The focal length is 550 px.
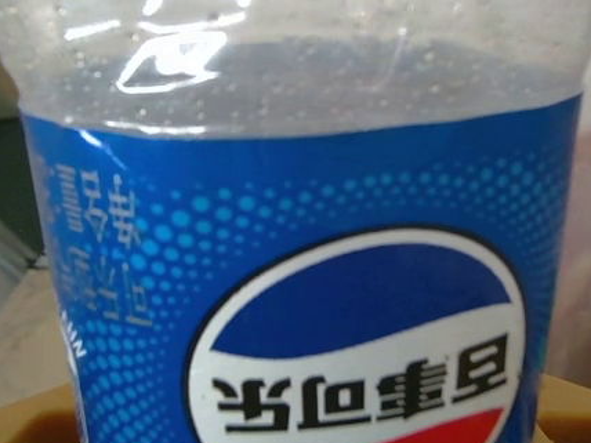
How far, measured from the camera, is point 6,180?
2660 mm

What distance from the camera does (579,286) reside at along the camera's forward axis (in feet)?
1.172

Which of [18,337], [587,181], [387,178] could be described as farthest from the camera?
[18,337]

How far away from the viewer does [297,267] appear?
40 mm

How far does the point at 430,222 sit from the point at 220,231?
0.015 m

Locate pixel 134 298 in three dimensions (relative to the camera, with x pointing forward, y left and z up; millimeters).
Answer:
(45, 13, -6)

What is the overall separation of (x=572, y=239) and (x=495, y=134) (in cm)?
32.5

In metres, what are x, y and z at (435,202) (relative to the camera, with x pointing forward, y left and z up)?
(0.039, -0.010, 0.001)

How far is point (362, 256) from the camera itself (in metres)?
0.040

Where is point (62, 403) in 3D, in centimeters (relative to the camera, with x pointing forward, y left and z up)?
(7.7, 3.1, -2.5)

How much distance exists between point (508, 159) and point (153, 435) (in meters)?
0.038

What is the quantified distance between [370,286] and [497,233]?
1.1 centimetres

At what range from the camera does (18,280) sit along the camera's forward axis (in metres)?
0.997

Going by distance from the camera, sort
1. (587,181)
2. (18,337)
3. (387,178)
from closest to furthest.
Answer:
(387,178) → (587,181) → (18,337)

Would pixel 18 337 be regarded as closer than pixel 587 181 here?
No

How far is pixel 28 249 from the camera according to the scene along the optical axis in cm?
98.0

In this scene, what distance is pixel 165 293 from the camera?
0.044 m

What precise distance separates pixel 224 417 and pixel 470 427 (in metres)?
0.022

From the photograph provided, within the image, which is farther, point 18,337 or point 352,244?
point 18,337

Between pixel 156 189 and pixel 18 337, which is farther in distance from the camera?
pixel 18 337

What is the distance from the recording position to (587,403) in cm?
7.2

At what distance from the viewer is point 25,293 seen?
907 mm

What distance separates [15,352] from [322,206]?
0.901m
